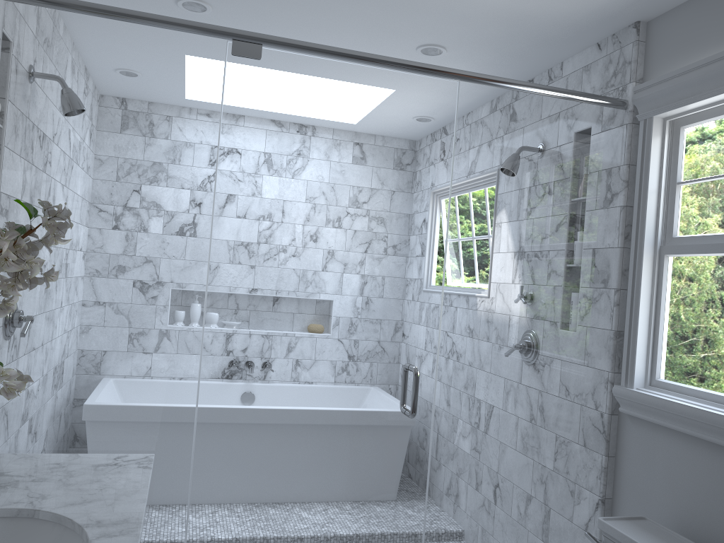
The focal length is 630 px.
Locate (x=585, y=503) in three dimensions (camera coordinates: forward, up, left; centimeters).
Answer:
(467, -172, -167)

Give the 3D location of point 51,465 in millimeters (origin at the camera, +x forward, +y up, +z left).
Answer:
(1724, -534, 853)

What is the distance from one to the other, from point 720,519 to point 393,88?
5517 millimetres

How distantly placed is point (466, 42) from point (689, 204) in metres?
12.7

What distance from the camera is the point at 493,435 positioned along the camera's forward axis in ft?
16.8

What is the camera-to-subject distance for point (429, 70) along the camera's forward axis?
7.32 ft

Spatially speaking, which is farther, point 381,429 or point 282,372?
point 282,372

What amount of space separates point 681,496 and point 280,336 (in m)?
4.41

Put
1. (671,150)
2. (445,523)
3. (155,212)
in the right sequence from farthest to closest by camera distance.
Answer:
1. (155,212)
2. (445,523)
3. (671,150)

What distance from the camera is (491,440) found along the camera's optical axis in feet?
16.7

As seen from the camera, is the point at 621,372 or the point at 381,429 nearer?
the point at 621,372

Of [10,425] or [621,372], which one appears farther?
[10,425]

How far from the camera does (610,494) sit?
2.42 m

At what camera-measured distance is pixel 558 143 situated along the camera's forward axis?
6.27 m

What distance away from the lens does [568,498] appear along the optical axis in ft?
15.4

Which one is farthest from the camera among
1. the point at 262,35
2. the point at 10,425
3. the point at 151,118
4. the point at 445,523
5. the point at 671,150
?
the point at 151,118

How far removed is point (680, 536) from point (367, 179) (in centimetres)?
557

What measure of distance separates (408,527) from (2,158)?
4.30 m

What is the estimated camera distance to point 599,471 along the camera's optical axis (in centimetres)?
244

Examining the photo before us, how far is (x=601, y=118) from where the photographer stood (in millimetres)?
6259

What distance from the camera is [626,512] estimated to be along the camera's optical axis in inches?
92.1

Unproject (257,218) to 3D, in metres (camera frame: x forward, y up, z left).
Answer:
(6.61, 0.56, 1.11)

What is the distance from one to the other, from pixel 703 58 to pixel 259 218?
4998mm
